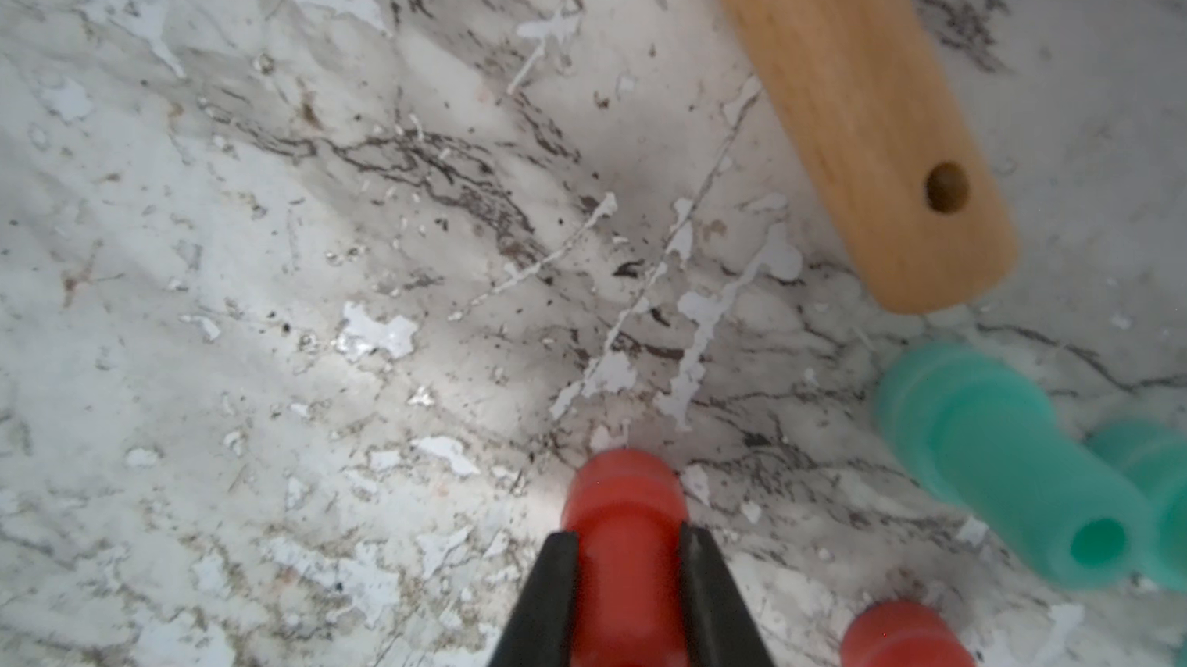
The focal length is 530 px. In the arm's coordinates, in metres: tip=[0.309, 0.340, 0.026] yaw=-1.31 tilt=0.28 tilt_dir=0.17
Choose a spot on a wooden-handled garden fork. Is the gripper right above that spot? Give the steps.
Wooden-handled garden fork: at (835, 44)
Where the gripper would land: (617, 565)
Error right in the picture: about 0.029 m
Error up in the picture: about 0.082 m
Picture right, in the arm's axes = (cos(yaw), sin(yaw)) = (cos(-1.31), sin(-1.31)) = (0.258, -0.966)
Picture up, in the arm's axes = (-sin(yaw), cos(yaw)) = (0.966, 0.258)
Move = error right * picture right + error up * picture up = 0.029 * (0.258, -0.966) + 0.082 * (0.966, 0.258) = (0.087, -0.007) m
Goal = tip + move = (0.309, 0.340) + (0.087, -0.007) = (0.396, 0.333) m
Distance to move = sqrt(0.087^2 + (-0.007)^2) = 0.087 m
Lined up (within 0.02 m)? 0.087 >= 0.02, so no
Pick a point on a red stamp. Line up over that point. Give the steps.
Red stamp: at (623, 621)
Where the gripper would land: (617, 565)
Error right in the picture: about 0.000 m
Error up in the picture: about 0.007 m (measured in the arm's xy plane; from this camera angle, the point appears below the landing spot)
Picture right, in the arm's axes = (cos(yaw), sin(yaw)) = (cos(-1.31), sin(-1.31)) = (0.258, -0.966)
Picture up, in the arm's axes = (-sin(yaw), cos(yaw)) = (0.966, 0.258)
Move = error right * picture right + error up * picture up = 0.000 * (0.258, -0.966) + 0.007 * (0.966, 0.258) = (0.007, 0.002) m
Goal = tip + move = (0.309, 0.340) + (0.007, 0.002) = (0.316, 0.342) m
Distance to move = sqrt(0.007^2 + 0.002^2) = 0.007 m
Lined up before the move (within 0.02 m)? 0.007 < 0.02, so yes
